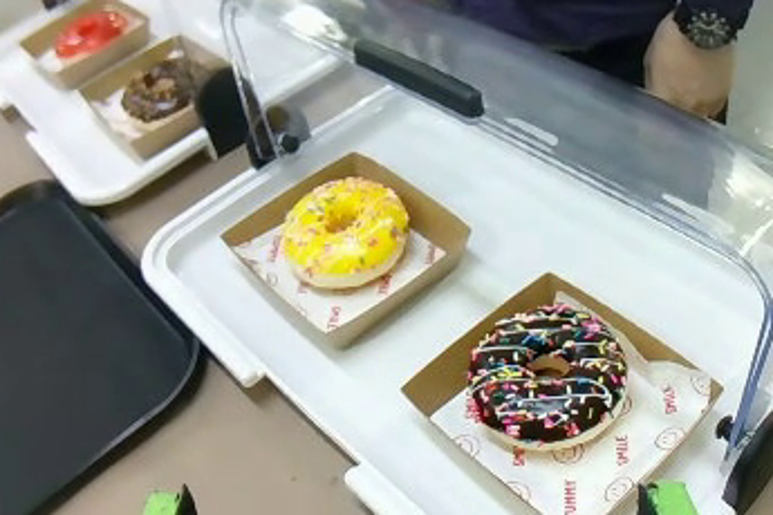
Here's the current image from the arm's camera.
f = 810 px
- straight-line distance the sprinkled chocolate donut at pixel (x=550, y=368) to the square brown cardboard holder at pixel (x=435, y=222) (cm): 16.5
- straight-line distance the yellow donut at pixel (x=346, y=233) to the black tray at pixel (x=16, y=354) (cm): 28.3
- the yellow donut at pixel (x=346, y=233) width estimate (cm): 9.0
